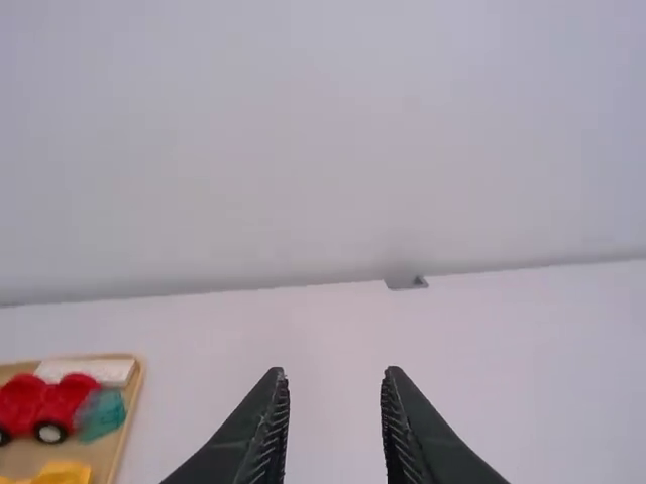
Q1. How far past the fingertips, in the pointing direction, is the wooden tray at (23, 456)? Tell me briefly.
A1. About 15.7 centimetres along the axis.

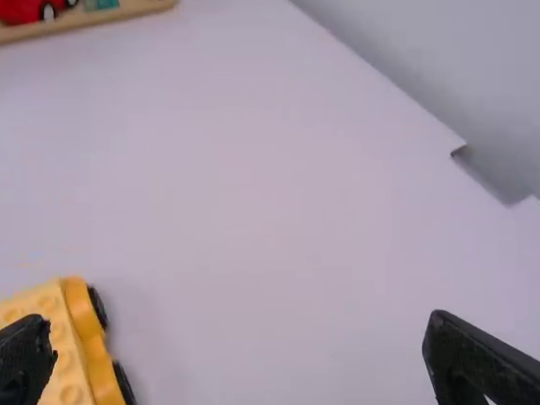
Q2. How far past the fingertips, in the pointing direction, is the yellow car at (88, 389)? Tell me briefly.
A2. About 4.7 centimetres along the axis.

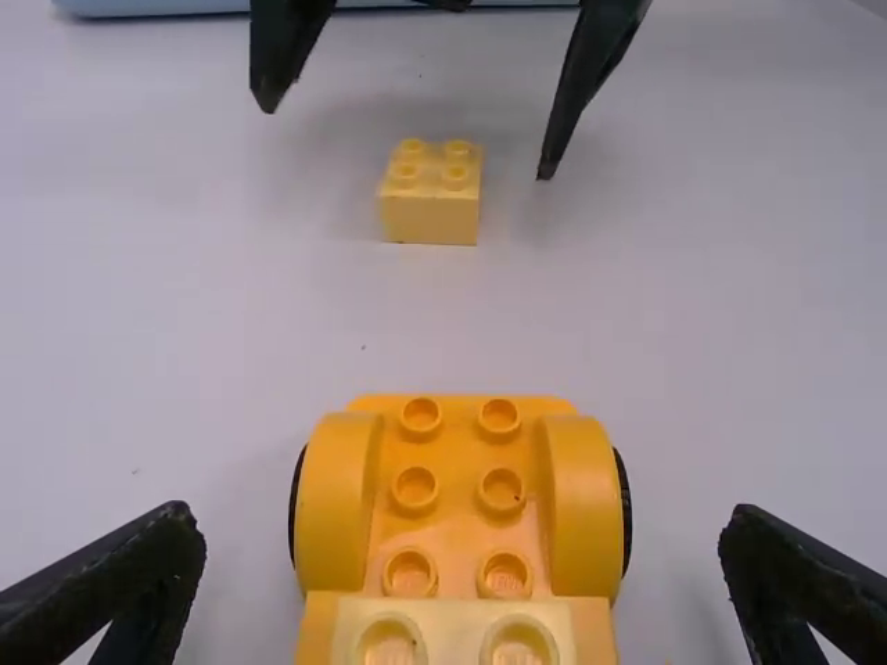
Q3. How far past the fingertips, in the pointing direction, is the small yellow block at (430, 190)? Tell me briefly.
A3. About 10.6 centimetres along the axis.

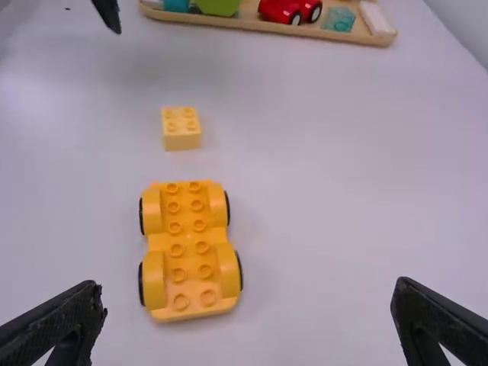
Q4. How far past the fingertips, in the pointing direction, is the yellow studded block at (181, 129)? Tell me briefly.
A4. About 18.0 centimetres along the axis.

